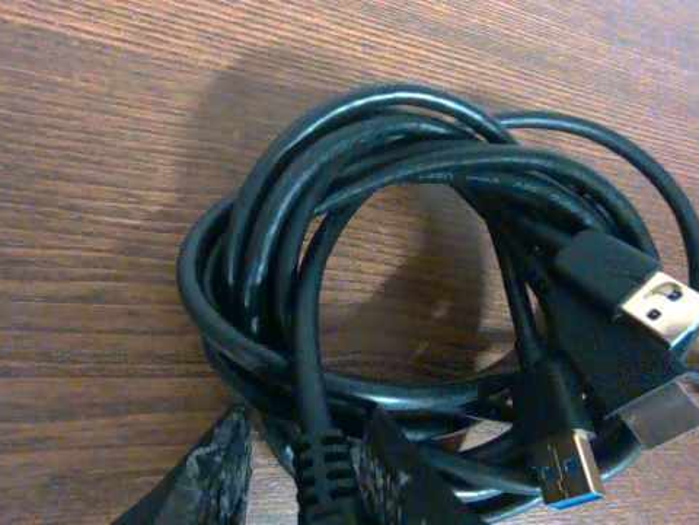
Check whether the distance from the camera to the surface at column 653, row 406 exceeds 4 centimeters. yes
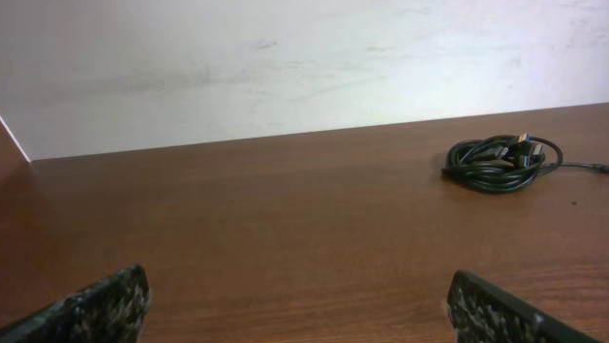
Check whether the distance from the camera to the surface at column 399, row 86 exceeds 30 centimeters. yes
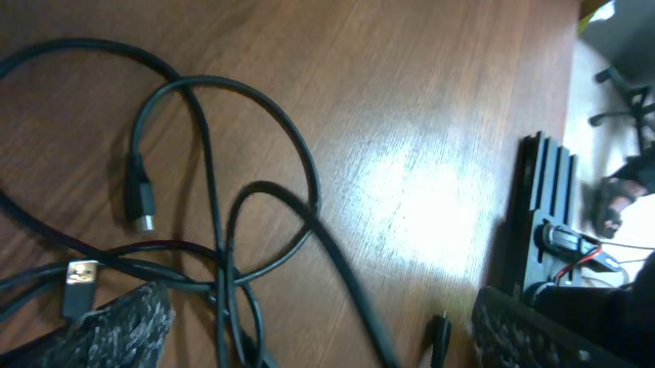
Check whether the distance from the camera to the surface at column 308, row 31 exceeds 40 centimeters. no
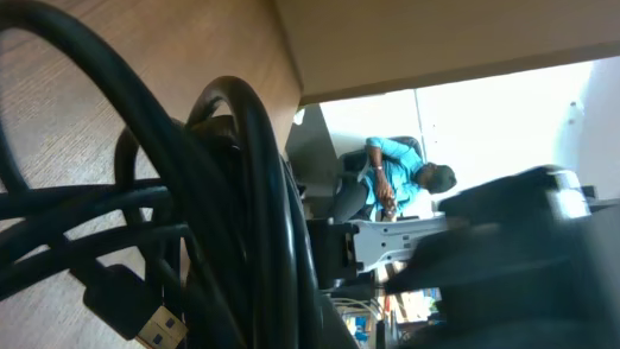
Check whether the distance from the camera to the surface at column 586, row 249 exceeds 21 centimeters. no
